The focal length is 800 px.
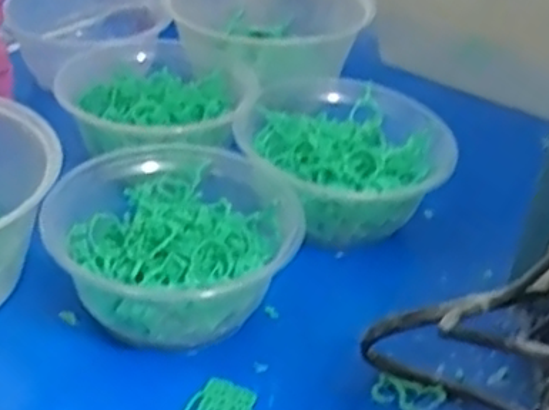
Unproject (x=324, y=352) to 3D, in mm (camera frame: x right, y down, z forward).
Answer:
(26, 78, 429)

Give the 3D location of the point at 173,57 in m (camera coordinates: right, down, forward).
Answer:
(-0.079, -0.115, 0.619)

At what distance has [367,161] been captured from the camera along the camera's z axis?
1.629 ft

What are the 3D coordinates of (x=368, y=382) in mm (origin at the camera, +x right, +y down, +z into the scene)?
(47, 90, 412)

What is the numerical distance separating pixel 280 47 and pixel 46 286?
278 mm

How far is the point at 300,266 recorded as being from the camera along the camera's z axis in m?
0.48

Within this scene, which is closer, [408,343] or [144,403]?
[144,403]

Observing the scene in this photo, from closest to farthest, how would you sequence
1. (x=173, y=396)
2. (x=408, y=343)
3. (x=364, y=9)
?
(x=173, y=396), (x=408, y=343), (x=364, y=9)

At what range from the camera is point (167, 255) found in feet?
1.33

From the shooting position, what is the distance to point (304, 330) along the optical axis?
44.1 centimetres

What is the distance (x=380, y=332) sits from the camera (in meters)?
0.38

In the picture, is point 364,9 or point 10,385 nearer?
point 10,385

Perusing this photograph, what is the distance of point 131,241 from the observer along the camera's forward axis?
0.42 m

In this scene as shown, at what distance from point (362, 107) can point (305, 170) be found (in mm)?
94

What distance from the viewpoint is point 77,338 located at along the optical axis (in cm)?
42.6

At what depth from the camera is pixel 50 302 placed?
435mm

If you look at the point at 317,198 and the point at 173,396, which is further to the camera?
the point at 317,198

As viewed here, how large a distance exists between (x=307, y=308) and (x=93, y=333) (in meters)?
0.12

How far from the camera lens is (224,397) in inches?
15.45

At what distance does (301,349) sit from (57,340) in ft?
0.43

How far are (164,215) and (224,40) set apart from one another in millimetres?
261

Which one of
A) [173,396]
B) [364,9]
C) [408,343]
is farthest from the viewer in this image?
[364,9]

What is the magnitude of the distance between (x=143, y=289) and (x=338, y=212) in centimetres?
13.5
